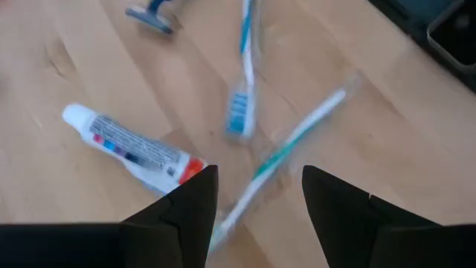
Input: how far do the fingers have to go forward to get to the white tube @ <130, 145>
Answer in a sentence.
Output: Moving straight along its axis, the tool tip reaches the level of the white tube @ <130, 145> after 4.2 cm.
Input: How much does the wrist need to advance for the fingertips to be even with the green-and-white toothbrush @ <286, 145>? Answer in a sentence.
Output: The along-axis distance from the fingertips to the green-and-white toothbrush @ <286, 145> works out to 6.0 cm.
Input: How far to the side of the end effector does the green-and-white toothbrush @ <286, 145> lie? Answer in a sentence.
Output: The TCP must translate sideways to align with the green-and-white toothbrush @ <286, 145>, by 2.2 cm right.
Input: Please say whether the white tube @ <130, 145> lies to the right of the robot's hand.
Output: nope
